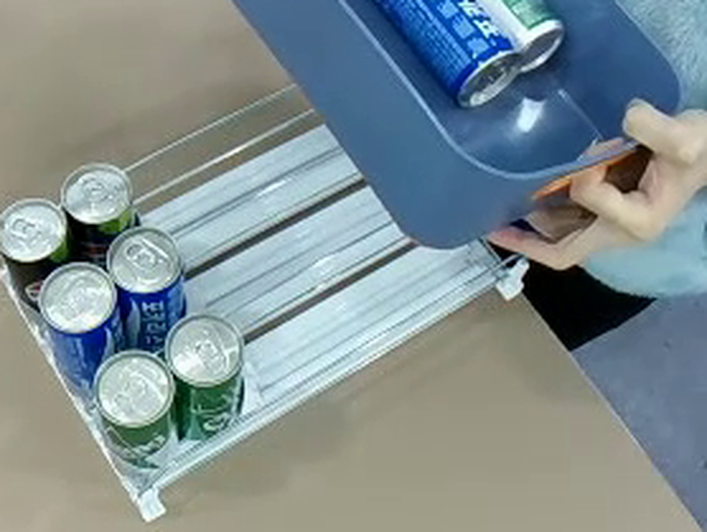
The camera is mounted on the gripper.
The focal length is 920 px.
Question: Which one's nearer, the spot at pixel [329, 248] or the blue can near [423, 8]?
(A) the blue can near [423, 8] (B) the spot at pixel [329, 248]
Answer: (A)

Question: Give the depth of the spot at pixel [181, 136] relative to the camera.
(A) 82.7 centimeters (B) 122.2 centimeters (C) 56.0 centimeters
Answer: (A)

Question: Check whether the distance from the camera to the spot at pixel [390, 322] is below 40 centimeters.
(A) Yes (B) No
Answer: (B)

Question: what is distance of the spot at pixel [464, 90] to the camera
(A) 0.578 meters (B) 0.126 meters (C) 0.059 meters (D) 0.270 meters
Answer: (A)

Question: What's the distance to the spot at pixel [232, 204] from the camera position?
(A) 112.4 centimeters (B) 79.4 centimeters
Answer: (B)

